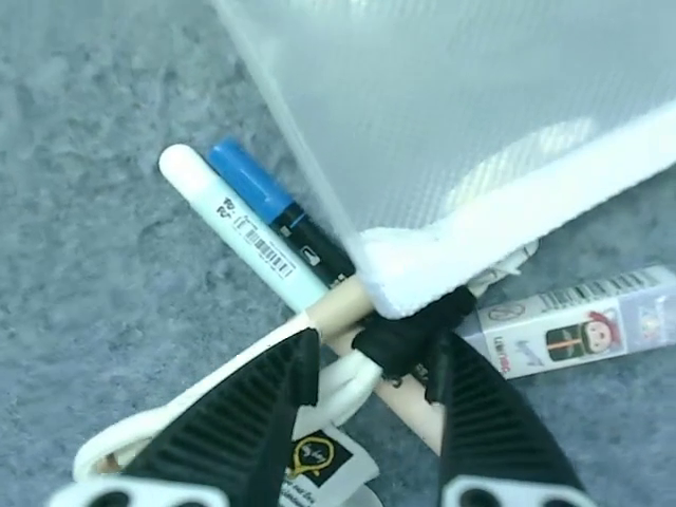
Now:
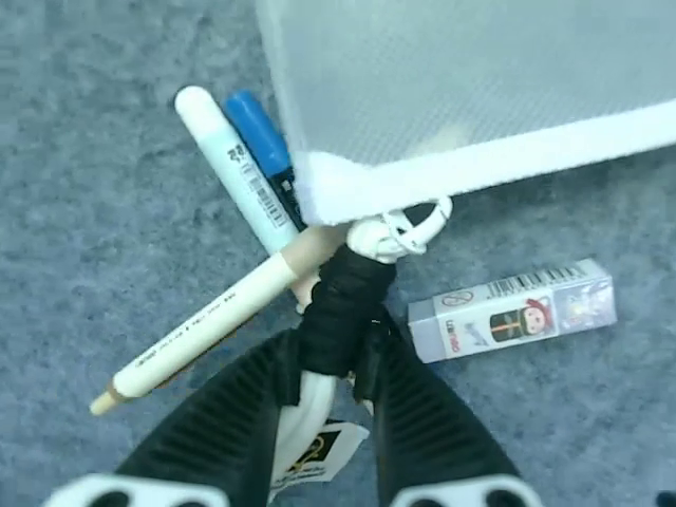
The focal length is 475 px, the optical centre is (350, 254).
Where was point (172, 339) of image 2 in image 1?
hidden
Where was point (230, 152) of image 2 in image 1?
[219, 209]
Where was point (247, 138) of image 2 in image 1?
[238, 188]
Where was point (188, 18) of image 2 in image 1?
[153, 77]
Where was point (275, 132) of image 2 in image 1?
[264, 174]
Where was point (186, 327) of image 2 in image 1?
hidden
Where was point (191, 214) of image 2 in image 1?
[204, 279]
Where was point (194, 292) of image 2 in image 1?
[226, 357]
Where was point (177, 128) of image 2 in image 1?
[169, 193]
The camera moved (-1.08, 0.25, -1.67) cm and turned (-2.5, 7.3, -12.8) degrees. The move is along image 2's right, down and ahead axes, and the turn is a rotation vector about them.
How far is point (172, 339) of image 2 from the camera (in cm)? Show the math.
Match in image 1: hidden, so can't triangulate
Estimated depth ≈ 14.6 cm
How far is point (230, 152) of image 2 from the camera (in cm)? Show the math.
Match in image 1: (219, 209)
Lens distortion: small
Without the rotation = (219, 209) rotated by (2.5, -7.3, 12.8) degrees = (167, 149)
Disparity in x = 167 − 230 = -63 px
Pixels from centre = 167 − 350 = -183 px
Depth = (focal length × move right − pixels from centre × move ahead) / disparity = (475 × (-1.08) − (-183) × (-1.67)) / (-63) = (-513 − 305.61) / (-63) = -818.61 / (-63) = 13.0 cm
